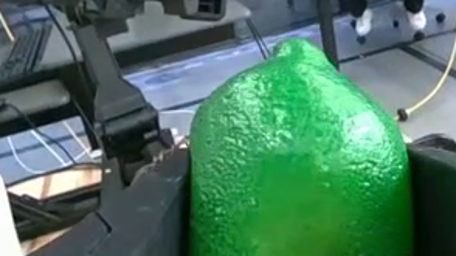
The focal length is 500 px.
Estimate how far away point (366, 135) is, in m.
0.091
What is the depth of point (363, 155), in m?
0.089
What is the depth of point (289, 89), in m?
0.094
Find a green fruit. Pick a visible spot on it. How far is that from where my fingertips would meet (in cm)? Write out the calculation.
Where the fingertips would meet: at (294, 166), depth ≈ 10.9 cm
Green fruit: at (300, 244), depth ≈ 8.3 cm
Ahead = object depth - fingertip depth = 8.3 - 10.9 = -2.6 cm
Right of the fingertips ≈ -0.1 cm
Down from the fingertips ≈ 0.9 cm
Distance = sqrt(ahead^2 + right^2 + down^2) = sqrt((-2.6)^2 + (-0.1)^2 + 0.9^2) = 2.8 cm
